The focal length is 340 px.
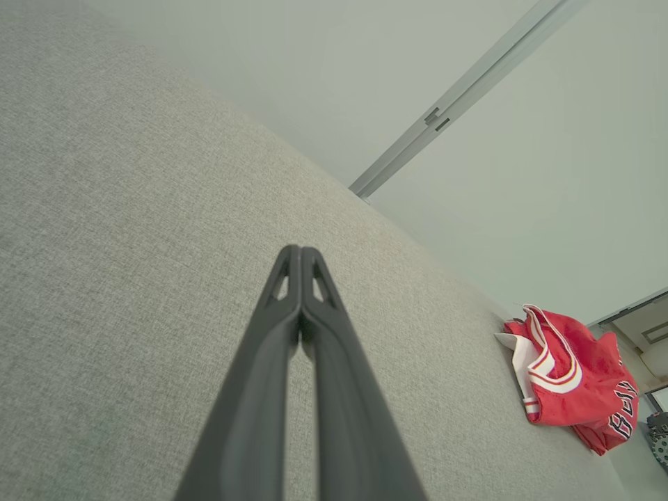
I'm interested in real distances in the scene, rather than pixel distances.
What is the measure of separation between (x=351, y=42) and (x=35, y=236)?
606 millimetres

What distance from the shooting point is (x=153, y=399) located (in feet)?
0.52

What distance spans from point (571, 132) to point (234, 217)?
80.2 centimetres

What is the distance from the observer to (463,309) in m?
0.47

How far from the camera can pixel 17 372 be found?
126 mm

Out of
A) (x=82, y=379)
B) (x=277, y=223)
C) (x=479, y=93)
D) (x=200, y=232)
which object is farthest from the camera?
(x=479, y=93)

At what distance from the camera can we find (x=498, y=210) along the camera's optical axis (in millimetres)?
885

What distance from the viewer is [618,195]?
88.4 cm

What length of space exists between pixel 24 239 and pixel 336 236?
0.854 feet

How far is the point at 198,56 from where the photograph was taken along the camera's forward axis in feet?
1.90

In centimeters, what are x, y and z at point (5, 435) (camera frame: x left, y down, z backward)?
(12.9, 7.4, -11.5)

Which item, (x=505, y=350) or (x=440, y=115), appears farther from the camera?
(x=440, y=115)

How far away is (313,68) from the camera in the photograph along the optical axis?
61.9 cm

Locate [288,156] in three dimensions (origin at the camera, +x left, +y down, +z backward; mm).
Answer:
(54, -113, -399)

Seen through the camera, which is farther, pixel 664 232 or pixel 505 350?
pixel 664 232

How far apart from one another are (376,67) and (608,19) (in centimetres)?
41.7

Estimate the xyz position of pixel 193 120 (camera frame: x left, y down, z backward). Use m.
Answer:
(0.134, -0.126, -0.307)

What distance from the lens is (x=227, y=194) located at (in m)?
0.27

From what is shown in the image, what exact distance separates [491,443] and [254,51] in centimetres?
66.2

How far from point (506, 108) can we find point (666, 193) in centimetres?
51.4

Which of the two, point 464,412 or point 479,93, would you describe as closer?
point 464,412

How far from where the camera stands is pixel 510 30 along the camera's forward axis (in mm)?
620

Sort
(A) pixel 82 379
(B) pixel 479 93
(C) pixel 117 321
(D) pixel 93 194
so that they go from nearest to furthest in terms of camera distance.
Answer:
(A) pixel 82 379 < (C) pixel 117 321 < (D) pixel 93 194 < (B) pixel 479 93
